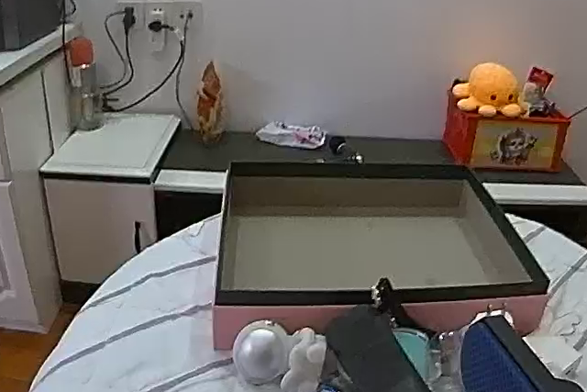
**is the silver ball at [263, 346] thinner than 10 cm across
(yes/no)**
Yes

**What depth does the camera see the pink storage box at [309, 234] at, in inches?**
23.5 in

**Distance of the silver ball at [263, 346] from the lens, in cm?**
39.6 cm

